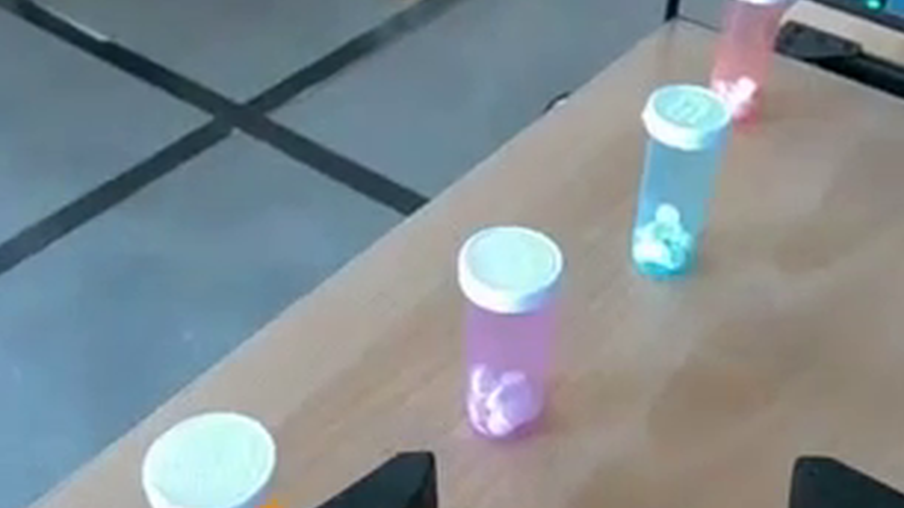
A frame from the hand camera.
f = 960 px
Suppose the white cap at x=214, y=456 stays put and the pink bottle at x=509, y=255 is blown away from it. Would the pink bottle at x=509, y=255 drift to the right in the photo? yes
Moving leftward in the image from the pink bottle at x=509, y=255, is the gripper heading toward or away from the white cap at x=214, y=456? toward
